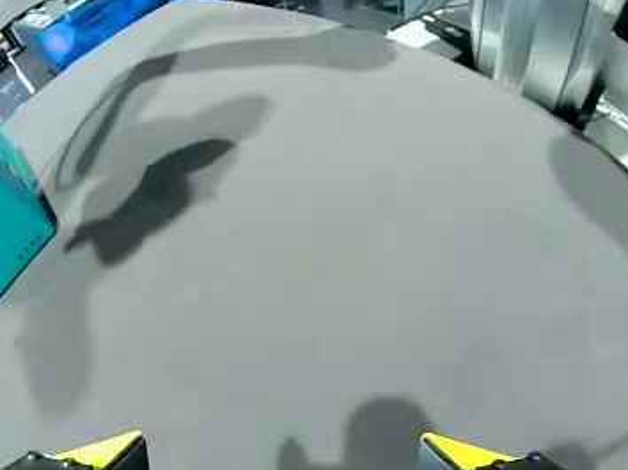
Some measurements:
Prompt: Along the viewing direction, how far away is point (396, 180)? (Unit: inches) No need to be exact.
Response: 16

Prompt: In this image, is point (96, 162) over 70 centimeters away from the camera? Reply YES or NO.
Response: NO

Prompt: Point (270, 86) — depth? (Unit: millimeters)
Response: 534

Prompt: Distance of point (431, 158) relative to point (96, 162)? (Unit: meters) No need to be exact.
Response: 0.47

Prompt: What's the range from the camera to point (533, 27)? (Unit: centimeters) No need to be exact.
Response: 59

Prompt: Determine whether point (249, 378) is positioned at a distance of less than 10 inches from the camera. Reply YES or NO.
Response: NO

